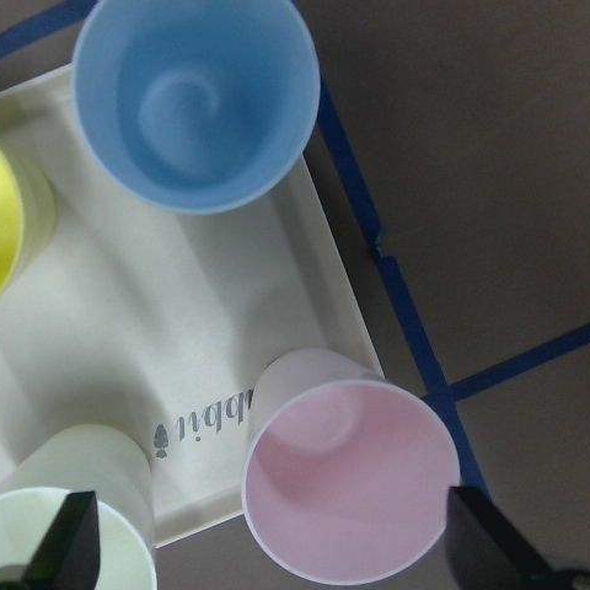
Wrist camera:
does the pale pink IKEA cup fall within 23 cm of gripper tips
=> yes
